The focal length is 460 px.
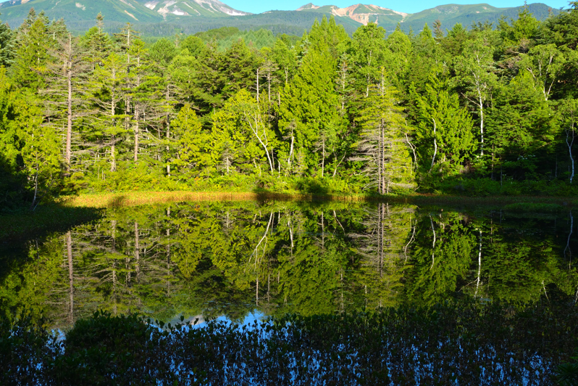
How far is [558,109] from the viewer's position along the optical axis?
45.1 metres

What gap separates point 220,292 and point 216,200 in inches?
1136

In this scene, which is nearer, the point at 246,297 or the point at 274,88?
the point at 246,297

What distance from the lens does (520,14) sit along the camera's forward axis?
212 ft

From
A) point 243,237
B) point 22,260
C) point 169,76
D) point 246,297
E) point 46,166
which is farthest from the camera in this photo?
point 169,76

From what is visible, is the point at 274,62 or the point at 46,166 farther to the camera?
the point at 274,62

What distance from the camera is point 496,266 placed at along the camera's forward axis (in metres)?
16.9

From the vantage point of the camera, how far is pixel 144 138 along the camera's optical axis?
160 ft

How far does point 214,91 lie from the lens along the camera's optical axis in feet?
191

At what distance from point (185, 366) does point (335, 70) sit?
154 ft

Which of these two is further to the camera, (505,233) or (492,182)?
(492,182)

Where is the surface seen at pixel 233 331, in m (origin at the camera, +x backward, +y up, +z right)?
(-9.58, -2.83, -1.14)

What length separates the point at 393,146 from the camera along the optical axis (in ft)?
140

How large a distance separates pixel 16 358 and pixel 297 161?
137 feet

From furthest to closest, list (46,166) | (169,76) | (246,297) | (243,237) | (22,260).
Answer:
(169,76) > (46,166) > (243,237) > (22,260) > (246,297)

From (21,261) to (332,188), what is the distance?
1189 inches

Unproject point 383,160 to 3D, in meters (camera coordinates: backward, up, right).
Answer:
(-41.46, 2.90, 8.48)

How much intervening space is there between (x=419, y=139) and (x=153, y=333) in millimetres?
44830

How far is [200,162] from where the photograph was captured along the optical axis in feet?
160

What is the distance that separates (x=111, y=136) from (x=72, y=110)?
197 inches

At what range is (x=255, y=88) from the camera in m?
56.0

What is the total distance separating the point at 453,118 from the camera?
46304 millimetres

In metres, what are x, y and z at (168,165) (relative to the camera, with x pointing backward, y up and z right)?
(-47.78, 2.89, -12.45)
